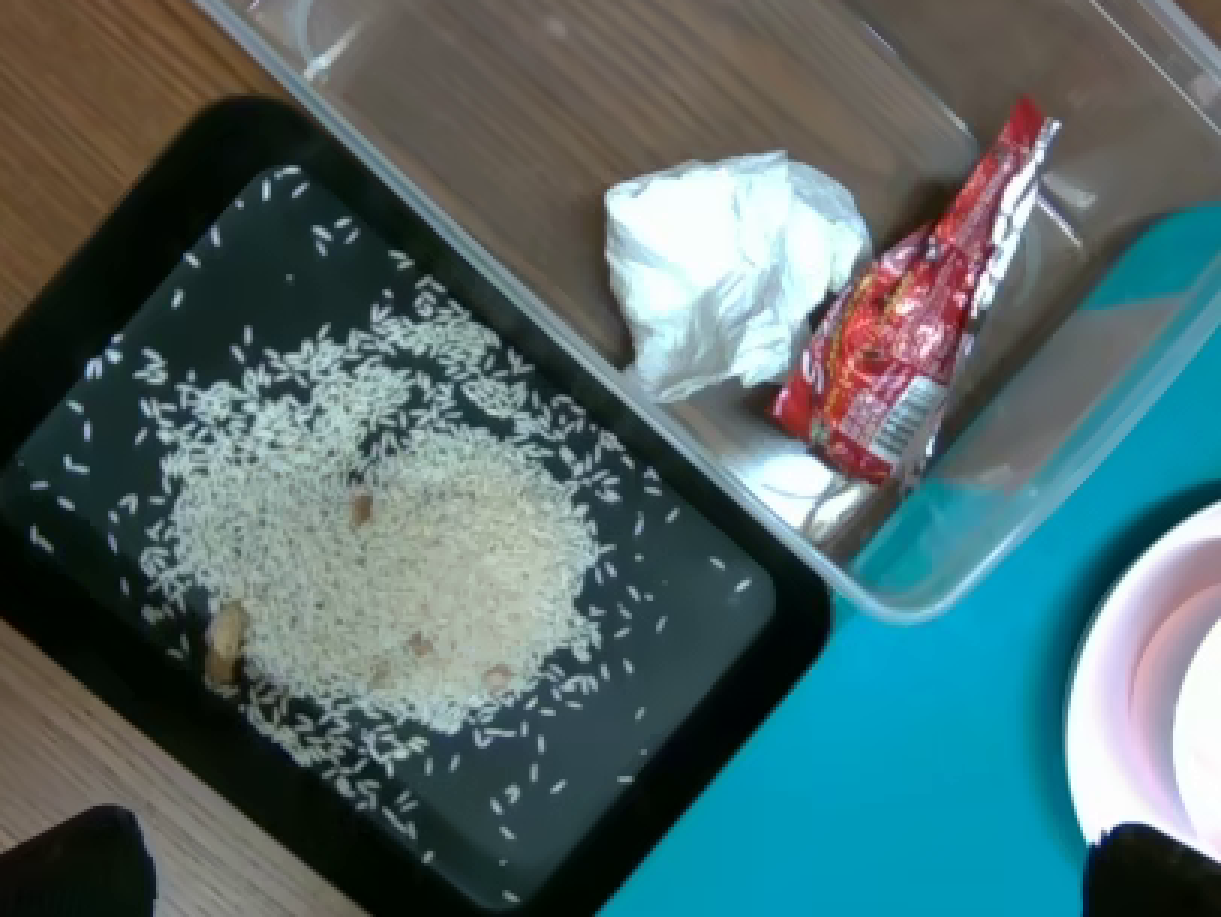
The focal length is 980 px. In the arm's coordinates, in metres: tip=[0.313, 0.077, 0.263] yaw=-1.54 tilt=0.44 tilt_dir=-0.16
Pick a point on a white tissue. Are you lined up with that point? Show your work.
White tissue: pixel (735, 233)
Where the gripper would land: (557, 590)
Error right in the picture ~ 0.054 m
Error up in the picture ~ 0.119 m
Picture right, in the arm's axes = (cos(yaw), sin(yaw)) = (cos(-1.54), sin(-1.54)) = (0.031, -1.000)
Picture up, in the arm's axes = (-sin(yaw), cos(yaw)) = (1.000, 0.031)
Move = error right * picture right + error up * picture up = 0.054 * (0.031, -1.000) + 0.119 * (1.000, 0.031) = (0.121, -0.050) m
Target = tip + move = (0.313, 0.077) + (0.121, -0.050) = (0.434, 0.027) m
Distance to move = sqrt(0.121**2 + (-0.050)**2) = 0.131 m
Lined up (within 0.02 m)? 0.131 >= 0.02, so no
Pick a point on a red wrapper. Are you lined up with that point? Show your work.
Red wrapper: pixel (864, 395)
Where the gripper would land: (557, 590)
Error right in the picture ~ 0.101 m
Error up in the picture ~ 0.070 m
Picture right, in the arm's axes = (cos(yaw), sin(yaw)) = (cos(-1.54), sin(-1.54)) = (0.031, -1.000)
Picture up, in the arm's axes = (-sin(yaw), cos(yaw)) = (1.000, 0.031)
Move = error right * picture right + error up * picture up = 0.101 * (0.031, -1.000) + 0.070 * (1.000, 0.031) = (0.073, -0.099) m
Target = tip + move = (0.313, 0.077) + (0.073, -0.099) = (0.386, -0.022) m
Distance to move = sqrt(0.073**2 + (-0.099)**2) = 0.123 m
Lined up (within 0.02 m)? 0.123 >= 0.02, so no
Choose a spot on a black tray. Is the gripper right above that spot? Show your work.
Black tray: pixel (488, 903)
Where the gripper would land: (557, 590)
Error right in the picture ~ -0.025 m
Error up in the picture ~ -0.118 m
Picture right, in the arm's axes = (cos(yaw), sin(yaw)) = (cos(-1.54), sin(-1.54)) = (0.031, -1.000)
Picture up, in the arm's axes = (-sin(yaw), cos(yaw)) = (1.000, 0.031)
Move = error right * picture right + error up * picture up = -0.025 * (0.031, -1.000) + (-0.118) * (1.000, 0.031) = (-0.119, 0.021) m
Target = tip + move = (0.313, 0.077) + (-0.119, 0.021) = (0.194, 0.098) m
Distance to move = sqrt((-0.119)**2 + 0.021**2) = 0.121 m
Lined up (within 0.02 m)? 0.121 >= 0.02, so no
